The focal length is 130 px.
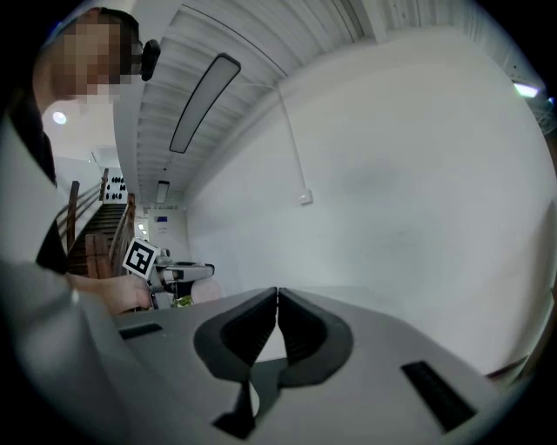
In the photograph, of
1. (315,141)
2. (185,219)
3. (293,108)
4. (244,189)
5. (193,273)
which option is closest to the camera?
(193,273)

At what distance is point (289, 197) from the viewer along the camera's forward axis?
3.047 ft

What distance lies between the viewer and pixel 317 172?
78.9 cm

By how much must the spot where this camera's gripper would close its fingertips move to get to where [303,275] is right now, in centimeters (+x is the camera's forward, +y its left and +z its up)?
(76.4, -17.2, -32.6)

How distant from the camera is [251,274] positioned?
3.994 ft

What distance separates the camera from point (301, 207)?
87.1 centimetres

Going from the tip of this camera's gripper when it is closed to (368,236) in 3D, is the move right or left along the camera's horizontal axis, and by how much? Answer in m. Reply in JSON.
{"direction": "right", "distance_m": 0.477}

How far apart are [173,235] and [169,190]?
1.15 metres

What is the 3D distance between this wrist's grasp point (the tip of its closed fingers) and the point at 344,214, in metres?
0.71

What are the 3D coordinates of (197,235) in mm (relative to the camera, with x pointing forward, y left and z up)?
(2132, 1457, -258)

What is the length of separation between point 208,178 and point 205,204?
15.86 inches

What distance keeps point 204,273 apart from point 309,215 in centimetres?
69.3

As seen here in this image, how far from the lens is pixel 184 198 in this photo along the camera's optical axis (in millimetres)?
2710

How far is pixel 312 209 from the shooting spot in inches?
32.29

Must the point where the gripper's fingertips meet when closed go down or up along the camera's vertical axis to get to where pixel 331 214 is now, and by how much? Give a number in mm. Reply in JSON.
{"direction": "up", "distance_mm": 97}

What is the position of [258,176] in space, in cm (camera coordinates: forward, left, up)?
(112.5, 19.0, 39.8)

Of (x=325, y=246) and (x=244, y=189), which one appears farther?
(x=244, y=189)

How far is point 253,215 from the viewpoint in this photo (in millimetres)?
1170

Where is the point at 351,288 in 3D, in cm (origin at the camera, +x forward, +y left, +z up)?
(66.8, -41.9, -39.0)

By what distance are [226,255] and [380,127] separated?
1.81 metres

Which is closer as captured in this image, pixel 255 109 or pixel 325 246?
pixel 325 246

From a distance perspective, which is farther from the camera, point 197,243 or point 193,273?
point 197,243

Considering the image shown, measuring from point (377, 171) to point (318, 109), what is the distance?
23.86 inches

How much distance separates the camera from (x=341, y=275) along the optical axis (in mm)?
706

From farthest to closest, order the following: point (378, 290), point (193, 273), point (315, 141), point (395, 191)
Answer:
point (315, 141), point (378, 290), point (395, 191), point (193, 273)

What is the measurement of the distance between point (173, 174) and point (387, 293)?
3305 millimetres

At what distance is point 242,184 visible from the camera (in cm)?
126.8
